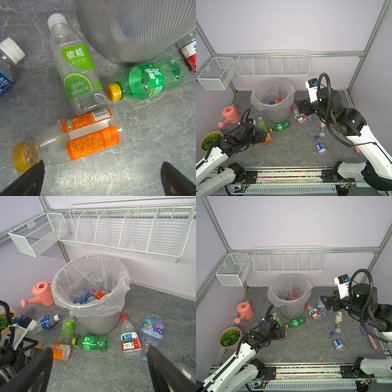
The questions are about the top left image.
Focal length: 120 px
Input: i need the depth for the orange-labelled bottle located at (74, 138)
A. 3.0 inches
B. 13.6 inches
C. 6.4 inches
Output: C. 6.4 inches
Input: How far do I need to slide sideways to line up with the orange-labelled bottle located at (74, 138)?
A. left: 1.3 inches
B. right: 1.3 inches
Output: A. left: 1.3 inches
